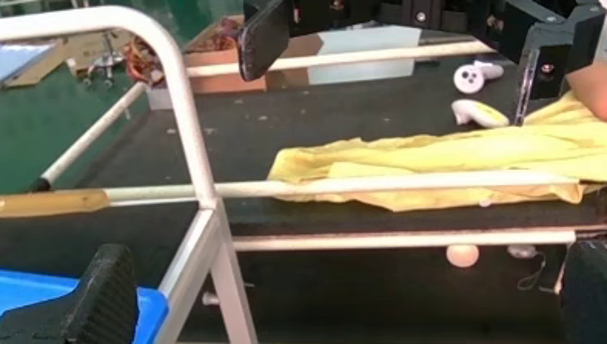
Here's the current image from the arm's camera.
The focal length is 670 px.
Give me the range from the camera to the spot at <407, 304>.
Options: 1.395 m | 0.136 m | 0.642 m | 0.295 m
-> 1.395 m
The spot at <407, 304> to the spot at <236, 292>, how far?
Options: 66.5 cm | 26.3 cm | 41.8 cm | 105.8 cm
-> 66.5 cm
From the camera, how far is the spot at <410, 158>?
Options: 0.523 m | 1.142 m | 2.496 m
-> 1.142 m
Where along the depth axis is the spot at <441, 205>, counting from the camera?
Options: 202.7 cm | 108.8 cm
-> 108.8 cm
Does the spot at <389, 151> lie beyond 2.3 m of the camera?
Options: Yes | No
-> No
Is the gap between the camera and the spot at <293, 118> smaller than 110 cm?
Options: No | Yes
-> No
